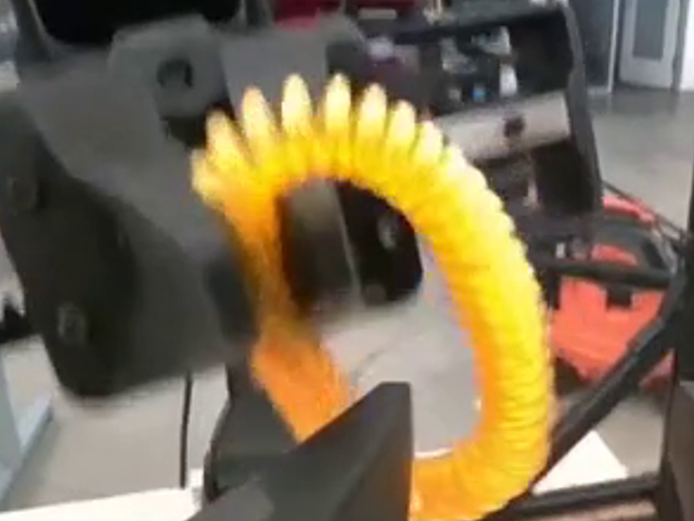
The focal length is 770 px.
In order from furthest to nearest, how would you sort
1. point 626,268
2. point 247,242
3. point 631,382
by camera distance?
point 626,268 > point 631,382 > point 247,242

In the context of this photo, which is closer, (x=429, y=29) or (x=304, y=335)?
(x=304, y=335)

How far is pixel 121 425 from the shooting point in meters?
2.55

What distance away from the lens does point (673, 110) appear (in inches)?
220.09

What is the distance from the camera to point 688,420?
9.3 centimetres

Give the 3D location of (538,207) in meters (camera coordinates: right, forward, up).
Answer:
(0.049, 0.191, 0.014)

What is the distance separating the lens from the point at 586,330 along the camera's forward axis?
95.28 inches

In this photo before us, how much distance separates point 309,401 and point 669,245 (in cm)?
246.7

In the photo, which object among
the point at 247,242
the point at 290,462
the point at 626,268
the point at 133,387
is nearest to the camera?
the point at 290,462

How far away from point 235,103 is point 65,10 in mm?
49

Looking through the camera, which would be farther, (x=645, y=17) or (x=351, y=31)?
(x=645, y=17)

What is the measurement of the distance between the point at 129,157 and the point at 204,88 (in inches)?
1.13

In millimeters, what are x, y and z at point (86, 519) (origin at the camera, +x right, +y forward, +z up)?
(-236, 748, -241)

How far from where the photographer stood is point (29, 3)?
0.545ft

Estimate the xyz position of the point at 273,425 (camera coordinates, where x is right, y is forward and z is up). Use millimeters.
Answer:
(-52, 578, -122)

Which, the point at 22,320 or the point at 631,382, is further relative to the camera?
the point at 631,382

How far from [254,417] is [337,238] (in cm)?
49.8

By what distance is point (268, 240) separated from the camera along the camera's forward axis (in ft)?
0.33

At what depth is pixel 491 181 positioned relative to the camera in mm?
190

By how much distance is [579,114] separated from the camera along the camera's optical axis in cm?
18.6

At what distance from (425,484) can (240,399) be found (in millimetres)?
485

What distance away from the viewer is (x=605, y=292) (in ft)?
7.77

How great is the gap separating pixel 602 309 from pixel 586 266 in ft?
0.49
